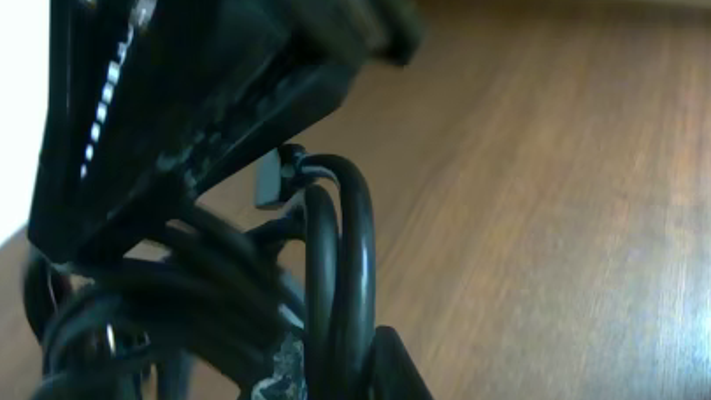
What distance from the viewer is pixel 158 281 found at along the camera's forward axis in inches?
5.65

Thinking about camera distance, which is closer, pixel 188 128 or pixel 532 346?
pixel 188 128

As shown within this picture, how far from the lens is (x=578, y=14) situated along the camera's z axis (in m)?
0.833

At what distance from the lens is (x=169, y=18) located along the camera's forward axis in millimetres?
116

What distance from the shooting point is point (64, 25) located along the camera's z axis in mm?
131

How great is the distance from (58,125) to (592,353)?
1.461 feet

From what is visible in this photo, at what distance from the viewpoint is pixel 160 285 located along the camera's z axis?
14.4 cm

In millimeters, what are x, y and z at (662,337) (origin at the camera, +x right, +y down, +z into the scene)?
(247, 110, 469)

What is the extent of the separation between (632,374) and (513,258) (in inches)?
5.37

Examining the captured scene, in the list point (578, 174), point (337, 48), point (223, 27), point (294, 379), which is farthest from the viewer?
point (578, 174)

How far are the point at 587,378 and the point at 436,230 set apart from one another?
0.190 metres

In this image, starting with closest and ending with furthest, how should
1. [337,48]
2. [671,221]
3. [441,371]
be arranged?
[337,48] → [441,371] → [671,221]

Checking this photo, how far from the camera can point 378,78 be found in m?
0.778

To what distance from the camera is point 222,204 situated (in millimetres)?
630

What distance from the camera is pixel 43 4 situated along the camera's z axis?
0.602 metres

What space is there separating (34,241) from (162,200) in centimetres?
3.2

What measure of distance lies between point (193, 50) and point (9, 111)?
60.2cm

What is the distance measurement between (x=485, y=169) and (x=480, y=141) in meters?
0.047

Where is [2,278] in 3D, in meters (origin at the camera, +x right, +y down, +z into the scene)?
(-0.375, 0.083, 0.604)

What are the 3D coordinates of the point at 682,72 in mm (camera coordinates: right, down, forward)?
(409, -160, 705)

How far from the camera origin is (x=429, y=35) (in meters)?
0.841

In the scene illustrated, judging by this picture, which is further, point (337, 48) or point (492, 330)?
point (492, 330)
